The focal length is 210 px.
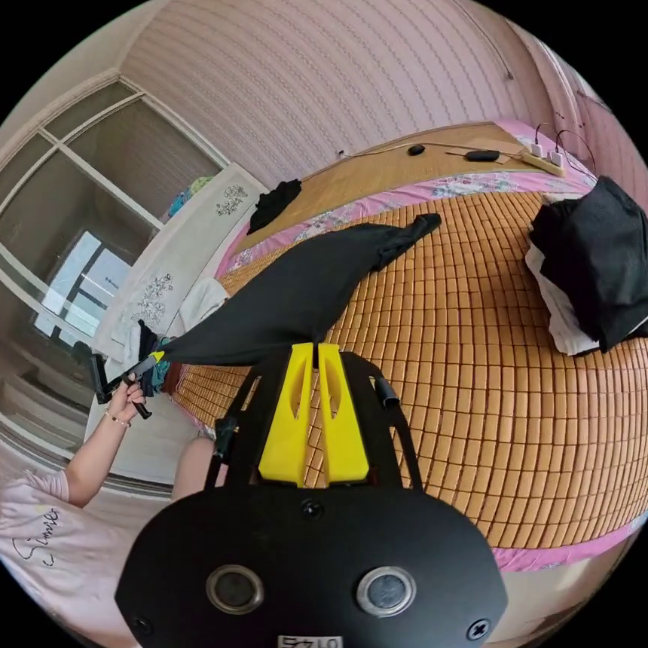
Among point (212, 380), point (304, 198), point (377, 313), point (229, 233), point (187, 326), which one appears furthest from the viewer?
point (229, 233)

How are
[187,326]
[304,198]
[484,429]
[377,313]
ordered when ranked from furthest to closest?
[304,198] > [187,326] > [377,313] > [484,429]

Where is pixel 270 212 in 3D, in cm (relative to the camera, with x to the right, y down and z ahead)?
(-36.4, -78.5, 134.3)

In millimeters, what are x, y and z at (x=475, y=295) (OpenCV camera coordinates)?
(290, -60, 349)

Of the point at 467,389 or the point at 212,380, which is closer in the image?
the point at 467,389

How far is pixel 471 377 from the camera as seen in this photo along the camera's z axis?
0.943 feet

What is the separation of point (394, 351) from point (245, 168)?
2190 mm

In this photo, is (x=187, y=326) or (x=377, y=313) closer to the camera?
(x=377, y=313)

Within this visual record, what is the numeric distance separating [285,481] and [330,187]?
126.0 cm

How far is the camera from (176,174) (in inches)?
58.63

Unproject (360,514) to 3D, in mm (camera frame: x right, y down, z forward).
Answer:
(10, 46, 38)

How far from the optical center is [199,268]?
135.9 cm

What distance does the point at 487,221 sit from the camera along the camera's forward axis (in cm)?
40.8

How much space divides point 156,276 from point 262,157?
1.373 metres

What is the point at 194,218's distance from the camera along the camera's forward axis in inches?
52.74

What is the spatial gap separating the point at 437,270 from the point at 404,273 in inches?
3.04

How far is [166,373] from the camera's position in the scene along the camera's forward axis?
2.726 feet

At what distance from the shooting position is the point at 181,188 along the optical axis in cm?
151.8

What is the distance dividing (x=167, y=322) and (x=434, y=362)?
1.482 meters

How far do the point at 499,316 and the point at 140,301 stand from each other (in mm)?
1664

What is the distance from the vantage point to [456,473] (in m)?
0.225

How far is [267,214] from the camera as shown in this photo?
1348 millimetres

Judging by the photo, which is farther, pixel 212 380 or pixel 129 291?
pixel 129 291
